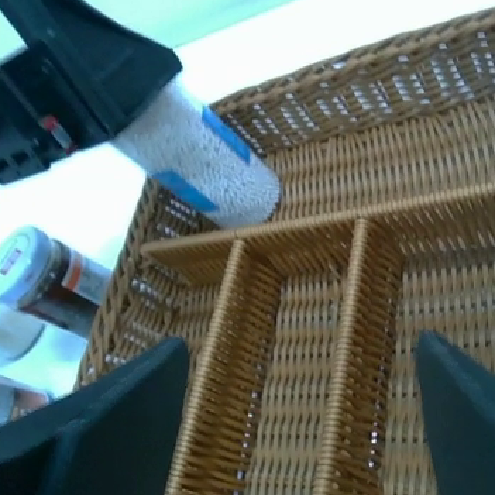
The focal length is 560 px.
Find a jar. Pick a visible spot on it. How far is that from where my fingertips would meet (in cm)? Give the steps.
Where the fingertips would meet: pixel (301, 346), depth ≈ 14.9 cm
Jar: pixel (37, 275), depth ≈ 38.9 cm
Ahead = object depth − fingertip depth = 38.9 − 14.9 = 24.0 cm
Right of the fingertips ≈ -19.4 cm
Down from the fingertips ≈ -1.8 cm
Total distance = √(ahead² + right² + down²) = √(24.0² + (-19.4)² + (-1.8)²) = 30.9 cm
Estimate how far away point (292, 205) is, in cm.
40.6
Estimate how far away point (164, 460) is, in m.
0.124
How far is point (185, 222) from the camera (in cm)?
42.5
